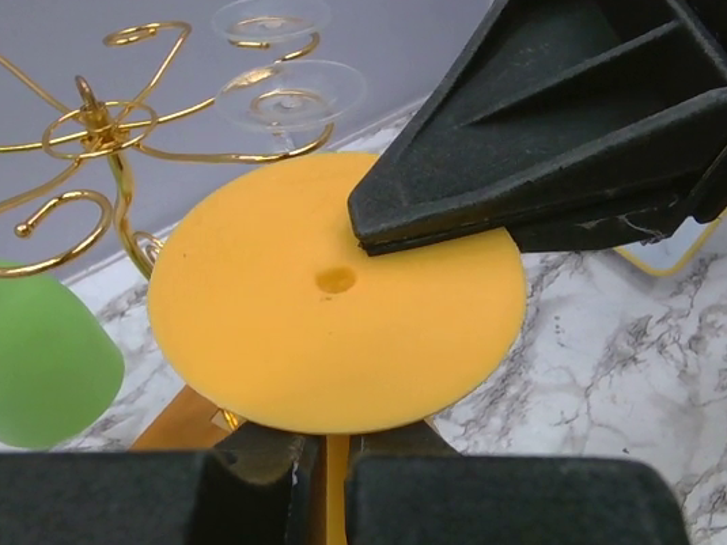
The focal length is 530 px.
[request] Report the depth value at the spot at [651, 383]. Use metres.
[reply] Around 0.509 metres.
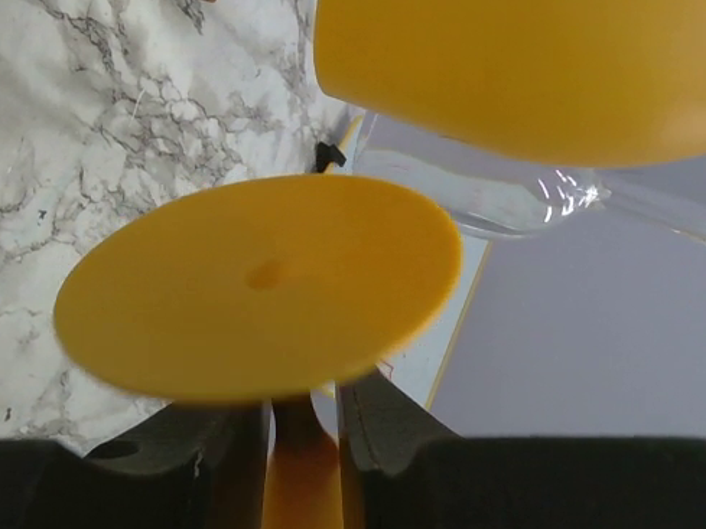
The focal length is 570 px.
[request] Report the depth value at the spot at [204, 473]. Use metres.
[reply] Around 0.073 metres.
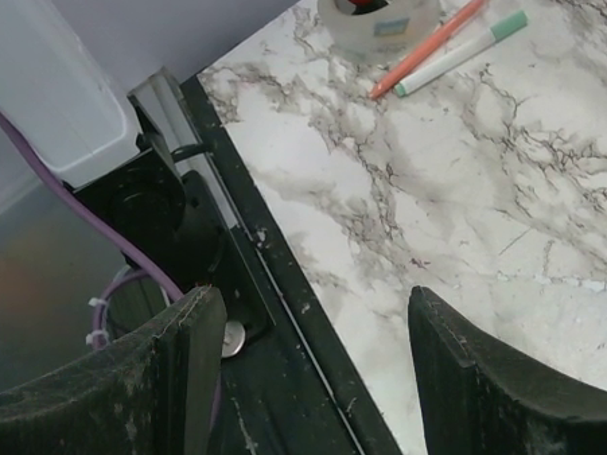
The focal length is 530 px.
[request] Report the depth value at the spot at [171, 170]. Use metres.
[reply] Around 0.354 metres.
